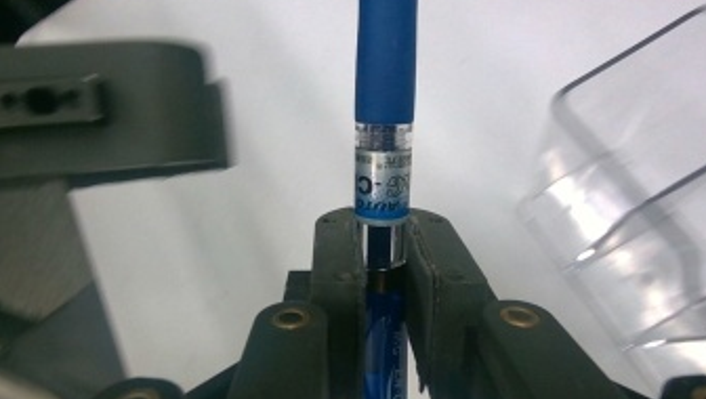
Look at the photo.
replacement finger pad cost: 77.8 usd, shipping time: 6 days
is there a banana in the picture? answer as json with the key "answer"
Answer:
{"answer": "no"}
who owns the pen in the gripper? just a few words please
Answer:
can't tell from a photo
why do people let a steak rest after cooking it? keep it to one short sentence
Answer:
resting helps the meat hold on to its juices when you cut it.
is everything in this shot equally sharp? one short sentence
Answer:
no, some parts look blurry, like the dark grey part on the left.
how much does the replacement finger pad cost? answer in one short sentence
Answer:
the replacement finger pad costs 77.8 usd.
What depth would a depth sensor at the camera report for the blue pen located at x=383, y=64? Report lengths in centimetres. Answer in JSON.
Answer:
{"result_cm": 9}
